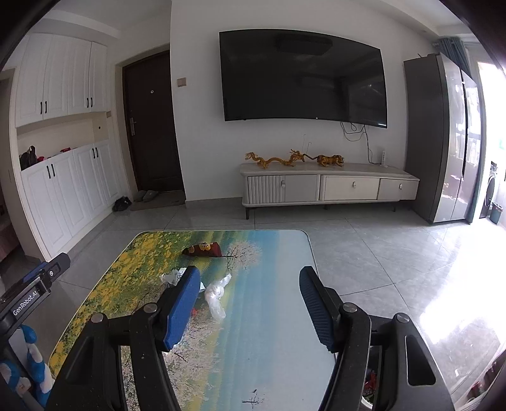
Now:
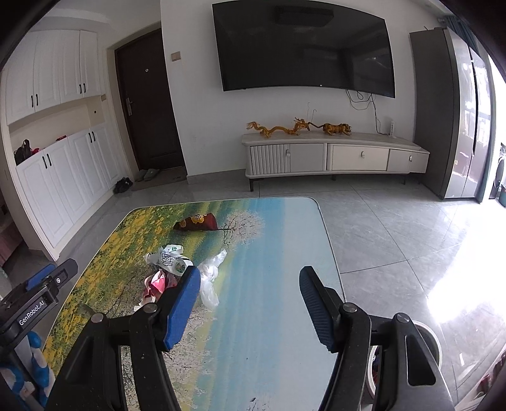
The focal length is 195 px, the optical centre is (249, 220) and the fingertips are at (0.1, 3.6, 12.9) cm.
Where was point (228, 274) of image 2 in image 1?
[232, 294]
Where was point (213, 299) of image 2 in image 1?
[221, 312]
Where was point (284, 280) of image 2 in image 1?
[280, 300]
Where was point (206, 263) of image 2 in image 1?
[214, 284]
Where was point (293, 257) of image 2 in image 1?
[287, 281]
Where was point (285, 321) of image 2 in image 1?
[280, 331]
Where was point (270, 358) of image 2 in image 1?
[268, 360]
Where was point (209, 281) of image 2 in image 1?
[217, 299]
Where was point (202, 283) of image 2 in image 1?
[211, 299]
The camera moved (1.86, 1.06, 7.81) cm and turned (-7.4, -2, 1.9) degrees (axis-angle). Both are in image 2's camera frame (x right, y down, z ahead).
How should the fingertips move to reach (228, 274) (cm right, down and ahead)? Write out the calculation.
In image 1: (232, 294)
Lens distortion: small
With the camera's turn undone = (232, 294) rotated by (7.4, 2, -1.9) degrees = (241, 267)
Disparity in x = 241 - 228 = 13 px
Pixels from centre = 241 - 249 = -8 px
Depth = (focal length * move right - pixels from centre * move ahead) / disparity = (195 * 1.86 - (-8) * 7.81) / 13 = (362.7 - (-62.48)) / 13 = 425.18 / 13 = 32.7 cm
Right of the camera ~ -3.6 cm
Down from the camera ~ 9.4 cm
Offset = (right, down, depth) - fingertips = (-3.6, 9.4, 32.7) - (0.1, 3.6, 12.9) = (-3.7, 5.8, 19.8) cm
Between the fingers? no
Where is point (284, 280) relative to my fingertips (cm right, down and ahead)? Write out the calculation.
In image 1: (280, 300)
Lens distortion: too large to triangulate
Depth ~ 30.8 cm
Right of the camera ~ 5.7 cm
Down from the camera ~ 10.0 cm
Offset = (right, down, depth) - fingertips = (5.7, 10.0, 30.8) - (0.1, 3.6, 12.9) = (5.6, 6.4, 17.9) cm
Between the fingers? no
